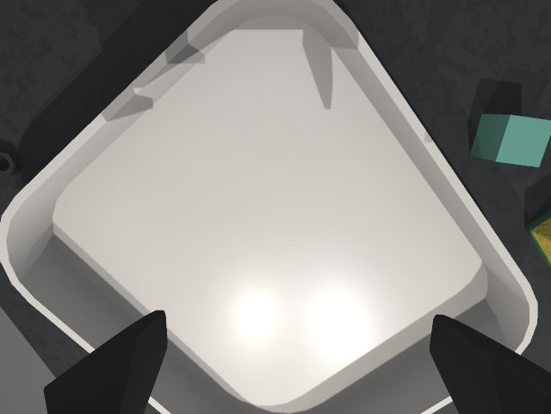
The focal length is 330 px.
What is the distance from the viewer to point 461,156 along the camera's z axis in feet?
0.785

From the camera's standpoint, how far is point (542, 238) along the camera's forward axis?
23.9 cm

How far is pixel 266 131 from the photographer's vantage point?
230mm

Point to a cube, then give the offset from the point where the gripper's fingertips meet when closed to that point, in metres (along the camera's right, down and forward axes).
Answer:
(511, 139), offset (0.137, -0.093, 0.070)

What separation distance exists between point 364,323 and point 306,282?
0.201ft

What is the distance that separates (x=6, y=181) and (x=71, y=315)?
108 millimetres

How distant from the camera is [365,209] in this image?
246 mm

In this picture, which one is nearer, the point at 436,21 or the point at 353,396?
the point at 436,21

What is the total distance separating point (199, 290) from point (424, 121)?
0.208 meters

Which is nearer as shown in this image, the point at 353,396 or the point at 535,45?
the point at 535,45

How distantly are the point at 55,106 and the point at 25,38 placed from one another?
0.043m

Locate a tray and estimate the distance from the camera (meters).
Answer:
[266, 225], 0.249 meters

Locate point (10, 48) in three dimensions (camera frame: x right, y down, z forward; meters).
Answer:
(-0.171, -0.102, 0.216)

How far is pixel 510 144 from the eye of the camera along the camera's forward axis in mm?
208

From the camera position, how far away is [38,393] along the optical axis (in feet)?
3.501

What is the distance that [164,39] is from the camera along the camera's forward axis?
0.707ft

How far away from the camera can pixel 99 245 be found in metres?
0.252

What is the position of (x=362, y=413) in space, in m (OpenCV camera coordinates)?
(0.072, 0.171, 0.277)

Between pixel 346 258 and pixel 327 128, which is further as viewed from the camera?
pixel 346 258
